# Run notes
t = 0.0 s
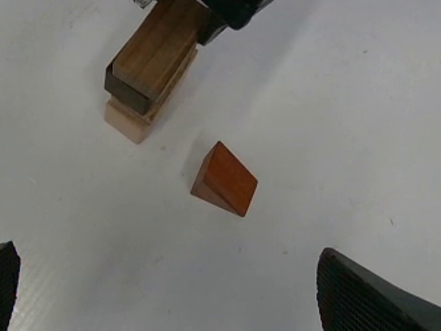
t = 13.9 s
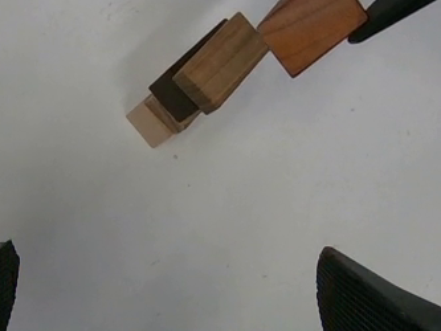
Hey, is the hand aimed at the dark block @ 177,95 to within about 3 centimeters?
no

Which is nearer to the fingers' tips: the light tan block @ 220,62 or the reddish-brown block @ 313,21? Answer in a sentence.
Go with the reddish-brown block.

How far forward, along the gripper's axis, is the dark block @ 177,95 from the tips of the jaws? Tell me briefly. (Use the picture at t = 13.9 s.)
16.2 centimeters or so.

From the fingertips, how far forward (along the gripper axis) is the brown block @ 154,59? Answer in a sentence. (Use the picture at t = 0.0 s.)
That'd be 15.1 centimeters.

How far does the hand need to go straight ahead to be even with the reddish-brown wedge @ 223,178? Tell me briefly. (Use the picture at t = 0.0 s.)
14.0 centimeters along the approach axis.

